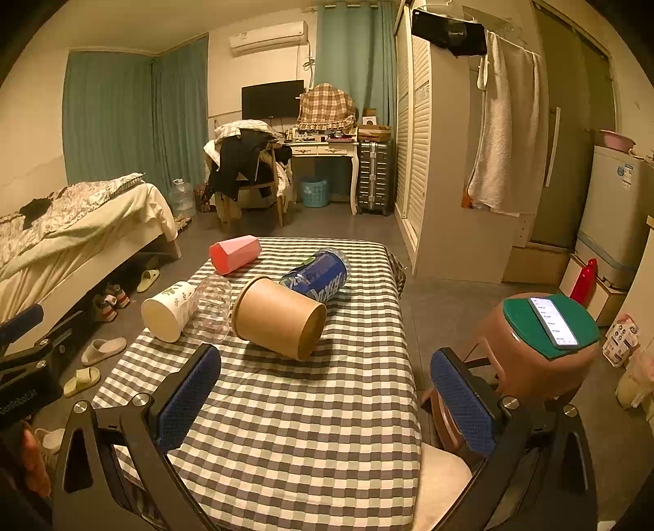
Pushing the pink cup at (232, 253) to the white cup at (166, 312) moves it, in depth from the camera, closer
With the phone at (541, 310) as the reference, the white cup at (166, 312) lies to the left in the picture.
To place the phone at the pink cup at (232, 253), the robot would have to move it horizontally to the left in the image.
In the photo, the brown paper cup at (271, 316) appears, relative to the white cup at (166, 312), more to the right.
